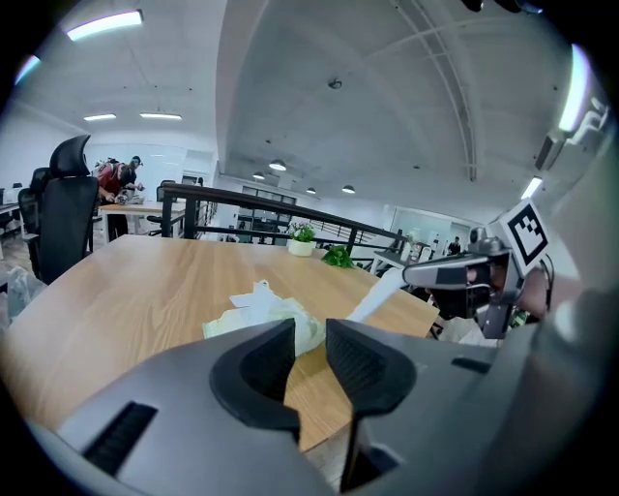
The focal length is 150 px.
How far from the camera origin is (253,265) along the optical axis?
0.52 m

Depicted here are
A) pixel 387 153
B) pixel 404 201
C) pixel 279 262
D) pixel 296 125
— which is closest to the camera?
pixel 279 262

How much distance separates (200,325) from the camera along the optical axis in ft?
0.70

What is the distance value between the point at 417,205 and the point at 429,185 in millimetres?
982

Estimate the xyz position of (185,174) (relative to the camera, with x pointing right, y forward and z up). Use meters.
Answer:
(-4.034, 3.630, 2.389)

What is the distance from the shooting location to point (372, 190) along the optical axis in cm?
575.1

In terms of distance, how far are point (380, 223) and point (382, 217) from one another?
0.857ft

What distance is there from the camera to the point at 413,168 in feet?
12.68

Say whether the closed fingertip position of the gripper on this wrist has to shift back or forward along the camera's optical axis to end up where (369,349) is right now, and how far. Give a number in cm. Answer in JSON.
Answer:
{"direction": "back", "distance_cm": 5.2}

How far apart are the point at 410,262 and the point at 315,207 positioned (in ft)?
21.48

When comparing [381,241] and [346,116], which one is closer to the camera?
[346,116]

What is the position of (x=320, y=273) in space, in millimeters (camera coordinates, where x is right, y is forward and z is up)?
(49, 604, -107)

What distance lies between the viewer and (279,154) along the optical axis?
4802 mm

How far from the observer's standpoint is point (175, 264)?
14.34 inches

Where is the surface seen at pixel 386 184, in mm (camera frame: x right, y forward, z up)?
(3149, 5277, 2585)

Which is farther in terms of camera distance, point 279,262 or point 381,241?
point 381,241

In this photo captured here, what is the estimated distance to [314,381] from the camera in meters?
0.17

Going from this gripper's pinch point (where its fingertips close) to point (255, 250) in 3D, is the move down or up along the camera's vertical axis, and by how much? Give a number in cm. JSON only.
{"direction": "up", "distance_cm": 4.2}

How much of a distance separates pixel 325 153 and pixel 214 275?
5277mm

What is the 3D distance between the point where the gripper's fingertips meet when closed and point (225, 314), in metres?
0.17

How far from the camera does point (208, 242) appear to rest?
0.62 m

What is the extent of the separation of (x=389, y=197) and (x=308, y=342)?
6895mm

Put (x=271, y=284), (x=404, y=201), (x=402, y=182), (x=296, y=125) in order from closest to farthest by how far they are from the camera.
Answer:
(x=271, y=284)
(x=296, y=125)
(x=402, y=182)
(x=404, y=201)

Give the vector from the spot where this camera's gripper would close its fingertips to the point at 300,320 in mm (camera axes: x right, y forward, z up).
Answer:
(-21, 100, -57)

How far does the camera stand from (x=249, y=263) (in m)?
0.53

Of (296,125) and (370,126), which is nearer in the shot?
(370,126)

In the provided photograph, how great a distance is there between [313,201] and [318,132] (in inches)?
166.29
